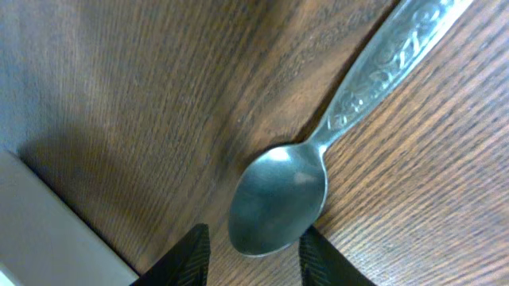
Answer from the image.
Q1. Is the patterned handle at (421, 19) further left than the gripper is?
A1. nope

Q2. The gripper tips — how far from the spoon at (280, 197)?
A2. 2.0 cm

